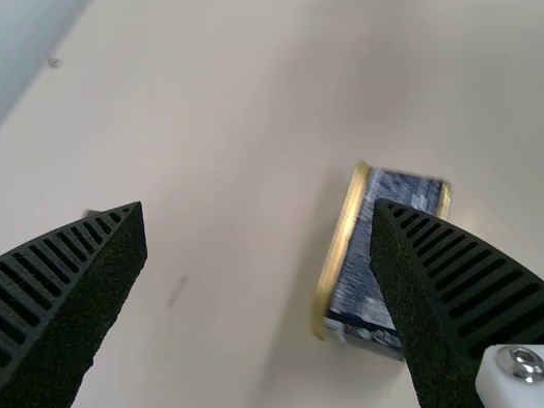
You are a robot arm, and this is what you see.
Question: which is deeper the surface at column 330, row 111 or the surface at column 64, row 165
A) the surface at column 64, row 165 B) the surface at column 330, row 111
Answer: A)

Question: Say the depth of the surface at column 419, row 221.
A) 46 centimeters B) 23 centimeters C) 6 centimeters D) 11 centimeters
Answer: D)

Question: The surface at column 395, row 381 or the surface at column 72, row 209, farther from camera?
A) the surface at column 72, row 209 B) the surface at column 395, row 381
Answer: A)

